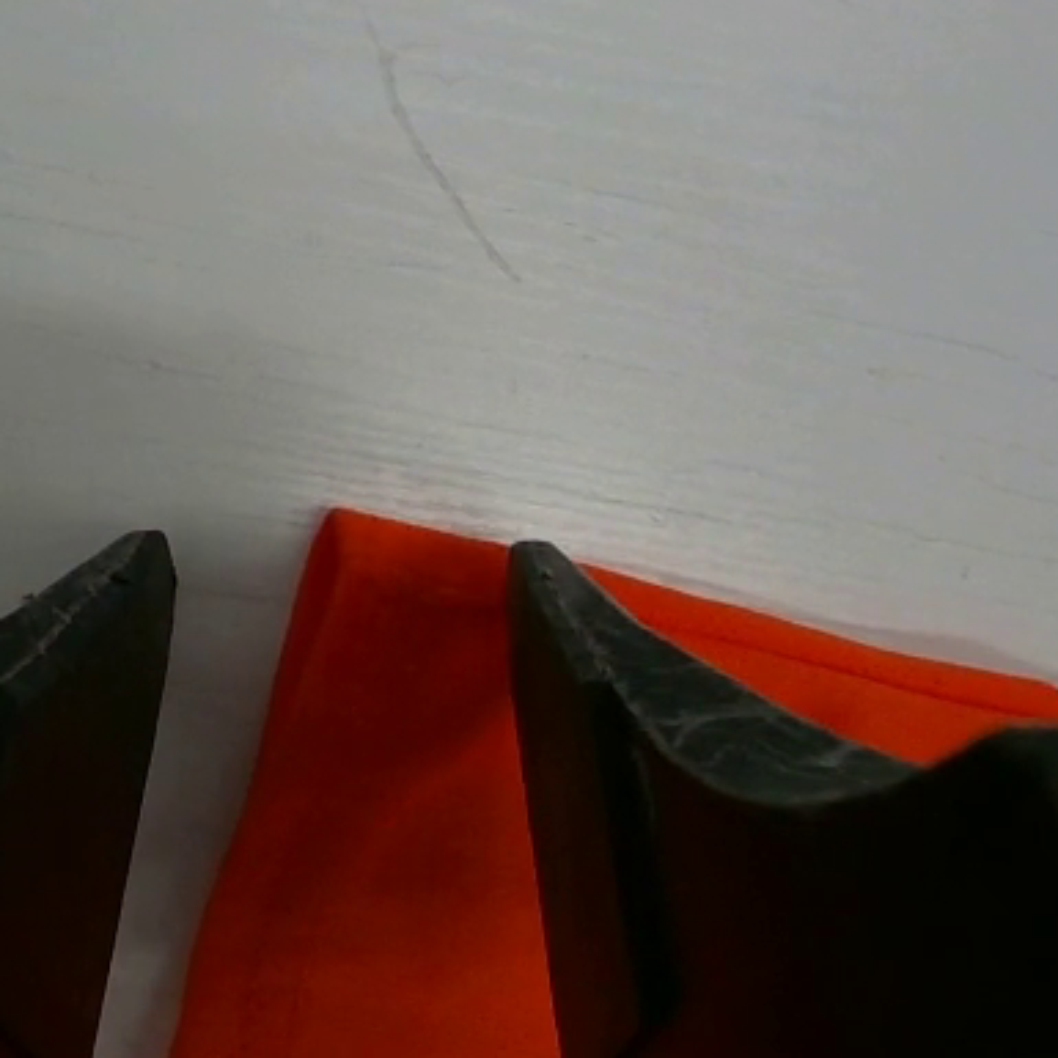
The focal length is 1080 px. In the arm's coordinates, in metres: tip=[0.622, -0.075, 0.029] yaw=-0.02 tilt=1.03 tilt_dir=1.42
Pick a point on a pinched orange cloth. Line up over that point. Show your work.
Pinched orange cloth: at (369, 952)
Where the gripper would land: (329, 563)
Offset right in the picture ≈ 0.006 m
Offset up in the picture ≈ -0.055 m
Picture right, in the arm's axes = (cos(yaw), sin(yaw)) = (cos(-0.02), sin(-0.02)) = (1.000, -0.020)
Picture up, in the arm's axes = (-sin(yaw), cos(yaw)) = (0.020, 1.000)
Move = offset right × picture right + offset up × picture up = 0.006 × (1.000, -0.020) + (-0.055) × (0.020, 1.000) = (0.005, -0.055) m
Target = tip + move = (0.622, -0.075) + (0.005, -0.055) = (0.627, -0.130) m
Length of the move = √(0.005² + (-0.055)²) = 0.055 m
Lined up before the move (within 0.02 m)? 0.055 ≥ 0.02, so no
